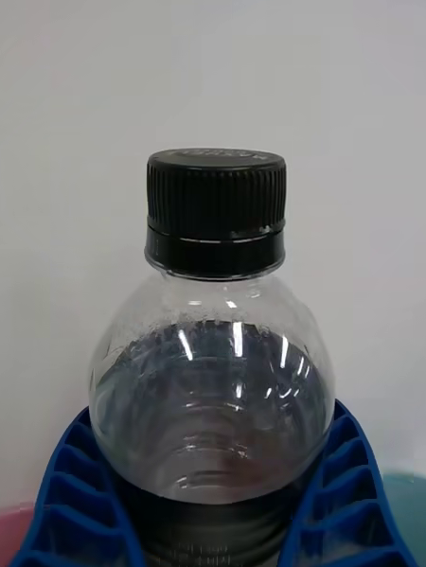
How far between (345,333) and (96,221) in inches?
7.57

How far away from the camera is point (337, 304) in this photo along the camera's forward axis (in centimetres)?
26.8

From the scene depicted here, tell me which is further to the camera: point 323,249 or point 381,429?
point 381,429

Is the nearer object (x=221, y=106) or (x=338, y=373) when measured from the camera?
(x=221, y=106)

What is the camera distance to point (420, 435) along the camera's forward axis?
0.340 m

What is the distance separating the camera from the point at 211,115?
226 millimetres

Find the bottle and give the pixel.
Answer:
(212, 381)

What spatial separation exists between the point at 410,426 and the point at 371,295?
14.5 centimetres

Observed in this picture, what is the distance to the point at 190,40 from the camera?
0.721 ft

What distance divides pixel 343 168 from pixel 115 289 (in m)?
0.168

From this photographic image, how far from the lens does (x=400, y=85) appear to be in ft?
0.797

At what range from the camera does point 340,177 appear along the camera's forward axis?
24.7 cm

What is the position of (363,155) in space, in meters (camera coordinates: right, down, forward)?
(0.101, -0.086, 0.247)

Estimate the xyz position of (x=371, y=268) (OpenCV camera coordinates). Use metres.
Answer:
(0.115, -0.011, 0.267)

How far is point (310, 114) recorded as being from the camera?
23.5 centimetres

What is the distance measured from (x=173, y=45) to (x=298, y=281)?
0.167 meters

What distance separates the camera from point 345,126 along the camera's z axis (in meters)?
0.240
